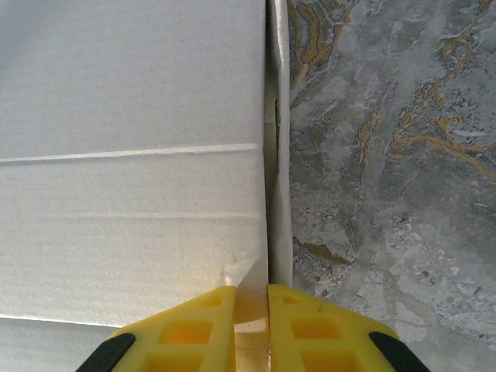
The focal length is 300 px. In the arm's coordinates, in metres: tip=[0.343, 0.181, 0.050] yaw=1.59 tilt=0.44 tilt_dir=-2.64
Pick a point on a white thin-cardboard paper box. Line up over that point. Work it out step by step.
White thin-cardboard paper box: pixel (133, 100)
Going straight down, the gripper lands at: (261, 282)
Offset right in the image ≈ -0.055 m
Offset up in the image ≈ 0.071 m
Image right, in the arm's axes = (cos(yaw), sin(yaw)) = (cos(1.59), sin(1.59)) = (-0.019, 1.000)
Image up, in the arm's axes = (-sin(yaw), cos(yaw)) = (-1.000, -0.019)
Move = offset right × image right + offset up × image up = -0.055 × (-0.019, 1.000) + 0.071 × (-1.000, -0.019) = (-0.070, -0.056) m
Goal = tip + move = (0.343, 0.181) + (-0.070, -0.056) = (0.273, 0.125) m
Length of the move = √((-0.070)² + (-0.056)²) = 0.090 m
Already lined up (within 0.02 m)? 0.090 ≥ 0.02, so no
